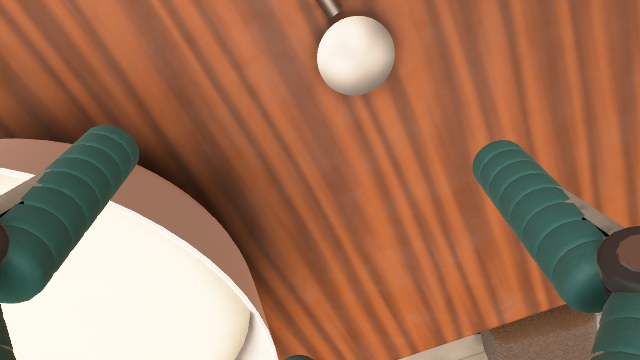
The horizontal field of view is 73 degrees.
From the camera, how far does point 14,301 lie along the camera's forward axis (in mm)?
72

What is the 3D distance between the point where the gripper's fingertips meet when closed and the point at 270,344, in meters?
0.266

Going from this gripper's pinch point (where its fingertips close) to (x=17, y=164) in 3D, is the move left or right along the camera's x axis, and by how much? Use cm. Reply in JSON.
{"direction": "left", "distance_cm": 19.4}

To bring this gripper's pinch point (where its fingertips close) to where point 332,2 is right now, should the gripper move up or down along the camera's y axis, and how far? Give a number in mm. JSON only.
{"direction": "up", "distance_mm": 163}

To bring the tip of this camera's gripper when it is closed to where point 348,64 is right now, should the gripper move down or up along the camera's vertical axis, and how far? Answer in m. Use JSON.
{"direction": "up", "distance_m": 0.118}

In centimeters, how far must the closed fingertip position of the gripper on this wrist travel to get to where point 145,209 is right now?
21.2

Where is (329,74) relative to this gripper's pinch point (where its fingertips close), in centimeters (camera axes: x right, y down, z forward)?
(1.3, -11.0, 24.9)

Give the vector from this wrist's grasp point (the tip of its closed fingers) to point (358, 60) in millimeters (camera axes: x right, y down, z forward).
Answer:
(38, -121, 244)

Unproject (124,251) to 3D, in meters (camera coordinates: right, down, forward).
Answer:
(-0.176, 0.064, 0.387)

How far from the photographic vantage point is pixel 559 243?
0.079 metres

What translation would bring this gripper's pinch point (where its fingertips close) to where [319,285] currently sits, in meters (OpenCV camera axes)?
(0.004, 0.114, 0.409)

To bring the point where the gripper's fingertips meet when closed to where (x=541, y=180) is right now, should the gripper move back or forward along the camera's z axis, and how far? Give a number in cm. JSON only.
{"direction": "back", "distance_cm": 3.5}

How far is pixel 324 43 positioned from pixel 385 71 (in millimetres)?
60

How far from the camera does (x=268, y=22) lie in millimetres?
374

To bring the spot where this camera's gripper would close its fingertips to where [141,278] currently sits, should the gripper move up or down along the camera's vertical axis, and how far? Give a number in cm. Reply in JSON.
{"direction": "down", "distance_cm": 7.4}

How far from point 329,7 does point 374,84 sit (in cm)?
7.7

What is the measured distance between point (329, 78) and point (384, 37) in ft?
0.190

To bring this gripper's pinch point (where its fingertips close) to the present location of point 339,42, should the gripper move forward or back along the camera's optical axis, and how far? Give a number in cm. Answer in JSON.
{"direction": "forward", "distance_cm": 23.6}

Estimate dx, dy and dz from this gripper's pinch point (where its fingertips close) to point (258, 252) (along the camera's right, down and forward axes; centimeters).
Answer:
(-6.8, 6.8, 37.8)

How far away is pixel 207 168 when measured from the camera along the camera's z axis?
446 mm
